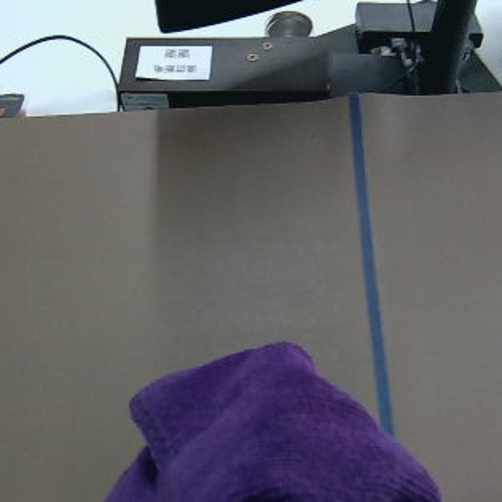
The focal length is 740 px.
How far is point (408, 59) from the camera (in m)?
0.821
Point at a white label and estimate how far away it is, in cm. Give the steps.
Location: (161, 64)
Edges: (137, 63), (211, 63)
Size in the image = 211 − 137 = 74 px
True size ≈ 8.3 cm
Distance = focal length × true size / size in the image = 740 × 8.3 / 74 = 83.0 cm
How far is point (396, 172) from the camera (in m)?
0.685
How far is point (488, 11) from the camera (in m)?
0.920
